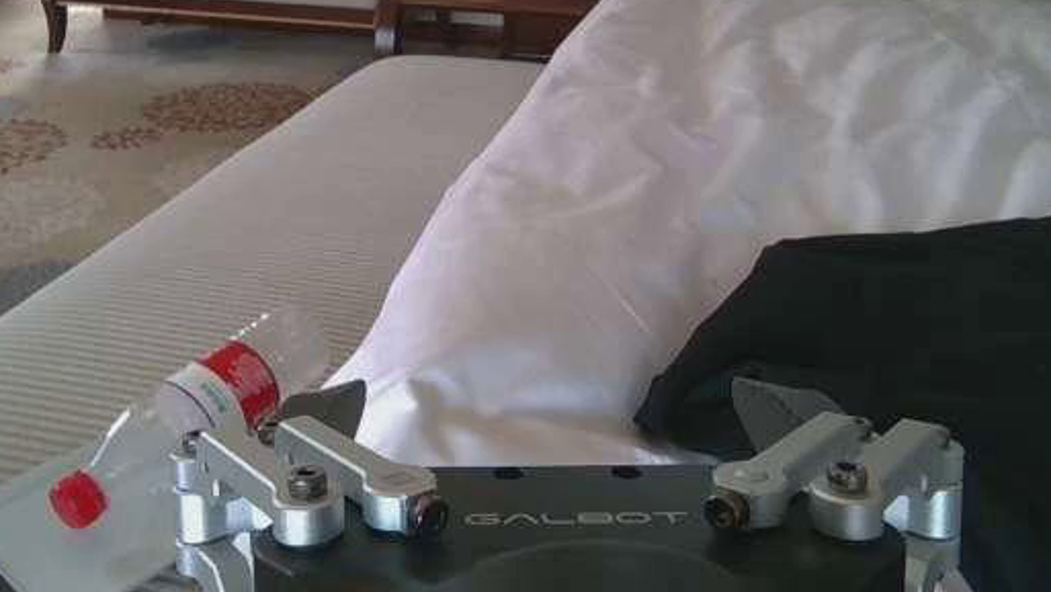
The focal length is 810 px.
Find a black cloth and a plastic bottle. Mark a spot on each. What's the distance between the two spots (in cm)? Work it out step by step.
Black cloth: at (1006, 332), depth ~ 41.0 cm
Plastic bottle: at (238, 384), depth ~ 55.6 cm
Offset in the image plane ~ 44.4 cm
Depth offset = 55.6 - 41.0 = 14.6 cm
Total distance = sqrt(offset in the image plane**2 + depth offset**2) = sqrt(44.4**2 + 14.6**2) = 46.7 cm
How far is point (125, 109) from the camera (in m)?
2.723
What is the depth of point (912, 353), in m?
0.395
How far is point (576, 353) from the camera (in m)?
0.361
